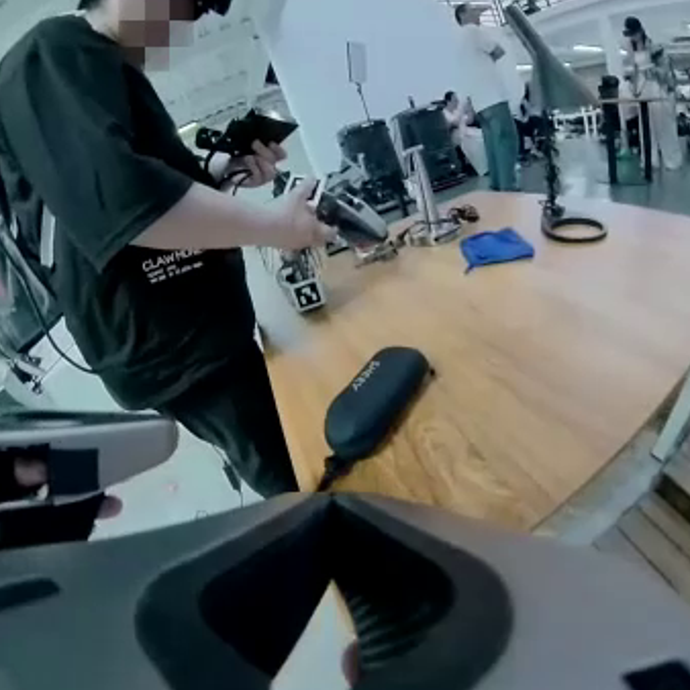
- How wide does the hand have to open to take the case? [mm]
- 72 millimeters
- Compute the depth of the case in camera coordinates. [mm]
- 331 millimeters
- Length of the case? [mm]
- 171 millimeters
